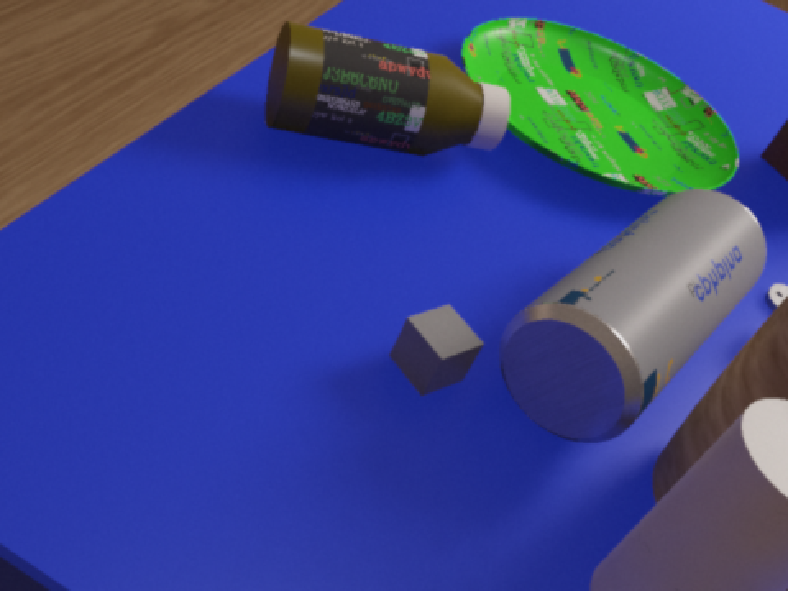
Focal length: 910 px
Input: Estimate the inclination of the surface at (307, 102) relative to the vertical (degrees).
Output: 8°
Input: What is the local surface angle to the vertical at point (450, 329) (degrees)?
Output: 90°
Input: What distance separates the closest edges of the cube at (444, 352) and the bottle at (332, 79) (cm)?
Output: 11 cm
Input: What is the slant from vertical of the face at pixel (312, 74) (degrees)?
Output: 38°
